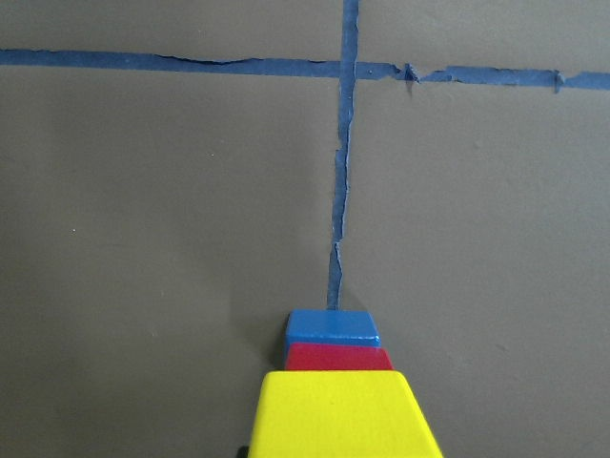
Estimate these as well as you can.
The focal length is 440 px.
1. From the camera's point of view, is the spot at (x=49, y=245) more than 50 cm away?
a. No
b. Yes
a. No
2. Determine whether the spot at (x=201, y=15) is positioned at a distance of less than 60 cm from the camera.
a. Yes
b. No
a. Yes
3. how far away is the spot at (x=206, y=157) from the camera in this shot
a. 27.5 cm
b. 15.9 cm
a. 27.5 cm
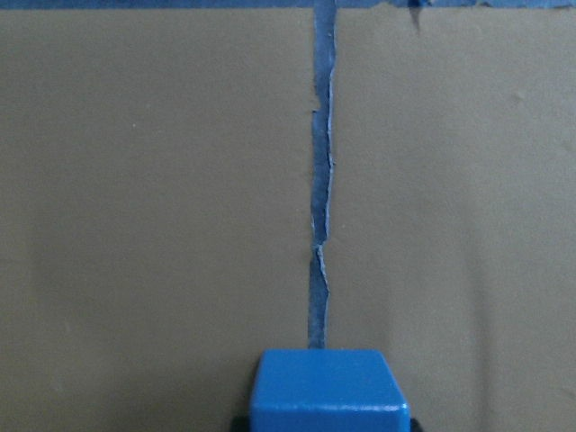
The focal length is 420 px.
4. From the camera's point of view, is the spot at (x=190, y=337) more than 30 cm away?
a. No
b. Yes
a. No
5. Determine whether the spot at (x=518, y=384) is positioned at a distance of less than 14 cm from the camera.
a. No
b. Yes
a. No
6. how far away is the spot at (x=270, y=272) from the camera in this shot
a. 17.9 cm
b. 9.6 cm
a. 17.9 cm
